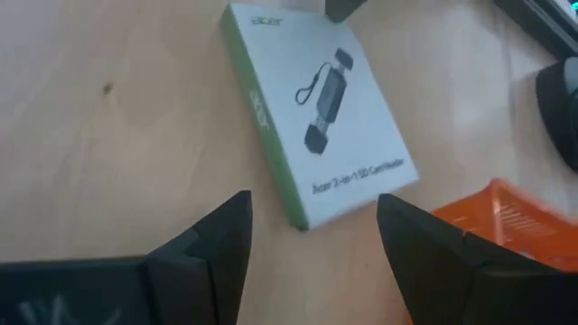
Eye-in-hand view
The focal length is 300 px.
Question: lateral offset of the orange basket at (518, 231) from the end effector's fingertips. [mm] Just the number. Positive means right.
Answer: 135

Question: vertical gripper-frame offset to the orange basket? [mm] Just the number. Use signs: + is up.
Answer: -50

Question: how far ahead along the gripper direction is the orange basket
[mm] Just the number.
Answer: 61

